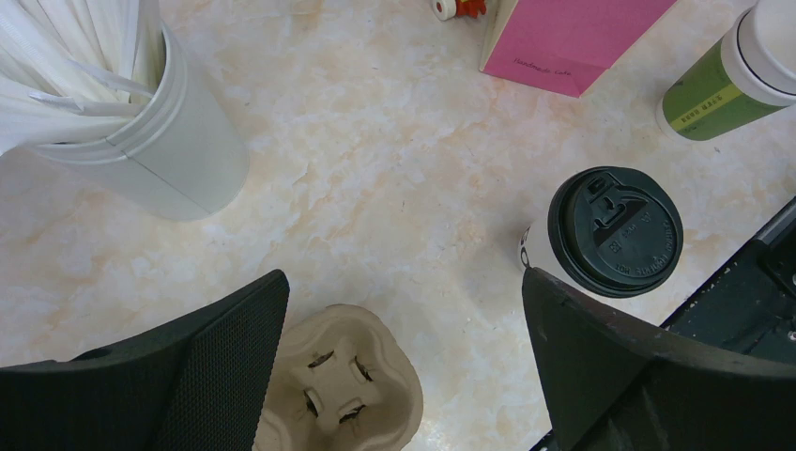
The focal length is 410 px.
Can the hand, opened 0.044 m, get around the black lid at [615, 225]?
no
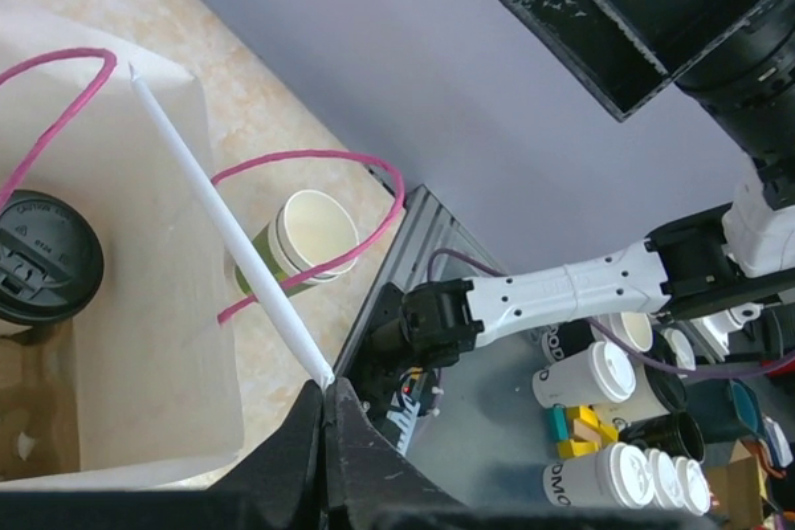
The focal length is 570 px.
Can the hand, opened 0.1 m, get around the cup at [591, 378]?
yes
